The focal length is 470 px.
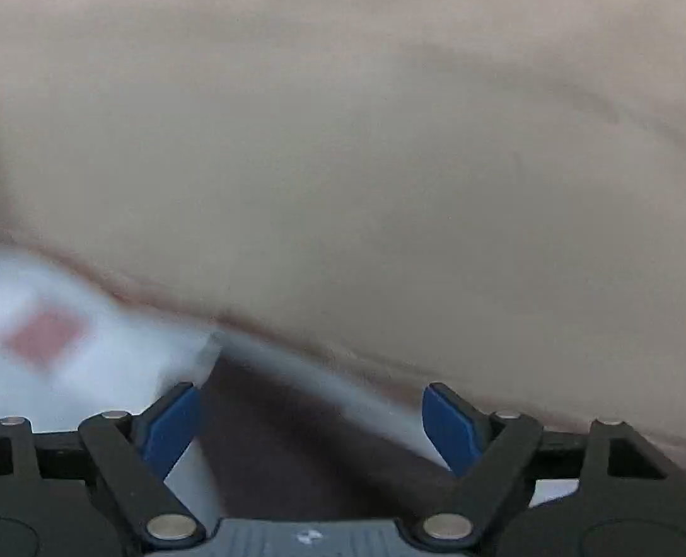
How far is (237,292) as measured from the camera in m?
0.369

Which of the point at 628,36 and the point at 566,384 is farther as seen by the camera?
the point at 566,384

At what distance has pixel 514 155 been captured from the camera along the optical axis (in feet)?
0.863

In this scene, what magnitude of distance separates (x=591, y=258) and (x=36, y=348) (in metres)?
0.386

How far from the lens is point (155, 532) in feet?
0.195

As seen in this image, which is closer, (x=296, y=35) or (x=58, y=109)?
(x=296, y=35)

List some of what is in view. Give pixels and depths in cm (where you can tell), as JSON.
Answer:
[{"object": "checked rug", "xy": [49, 333], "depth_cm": 29.8}, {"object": "dark brown knit garment", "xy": [301, 459]}]

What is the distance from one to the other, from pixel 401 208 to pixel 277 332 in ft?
0.459

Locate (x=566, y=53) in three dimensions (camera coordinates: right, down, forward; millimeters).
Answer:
(127, -127, 223)

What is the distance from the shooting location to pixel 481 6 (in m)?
0.225

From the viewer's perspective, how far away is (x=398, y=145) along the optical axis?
0.282m

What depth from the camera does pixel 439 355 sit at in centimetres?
34.6

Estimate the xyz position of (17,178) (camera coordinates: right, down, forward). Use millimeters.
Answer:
(-316, -104, 376)

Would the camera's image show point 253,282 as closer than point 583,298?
No

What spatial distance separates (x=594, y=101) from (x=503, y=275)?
0.424ft

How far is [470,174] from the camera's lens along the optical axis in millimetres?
277

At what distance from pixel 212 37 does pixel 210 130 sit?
0.219ft

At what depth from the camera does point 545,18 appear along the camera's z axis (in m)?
0.216
